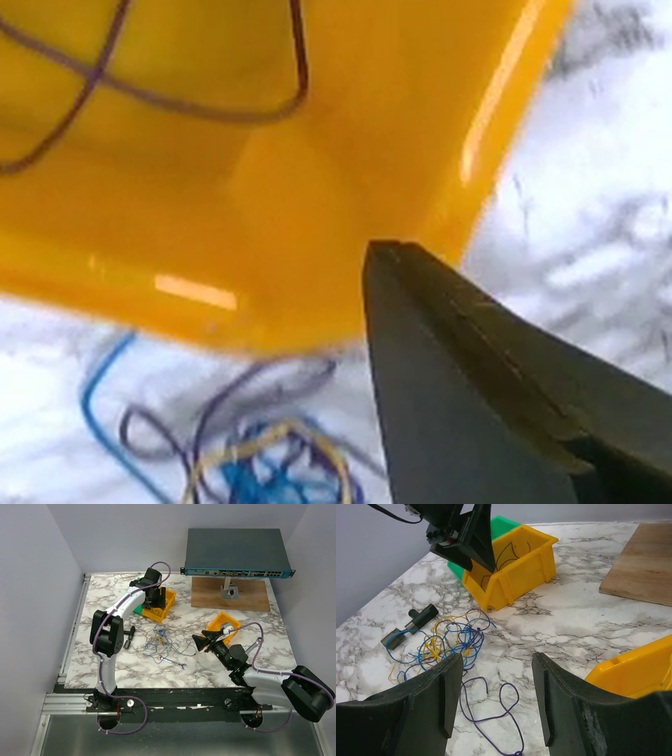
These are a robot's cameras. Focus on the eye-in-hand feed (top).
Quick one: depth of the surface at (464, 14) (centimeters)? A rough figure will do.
16 cm, roughly.
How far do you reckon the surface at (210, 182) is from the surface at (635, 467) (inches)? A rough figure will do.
About 6 in.
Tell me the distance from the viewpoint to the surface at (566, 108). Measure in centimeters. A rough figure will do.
Its depth is about 24 cm.
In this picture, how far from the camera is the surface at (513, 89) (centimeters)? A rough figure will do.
I'd estimate 15 cm.
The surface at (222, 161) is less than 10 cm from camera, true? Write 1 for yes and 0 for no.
0
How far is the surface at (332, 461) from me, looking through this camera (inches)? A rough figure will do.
Depth: 11 in.
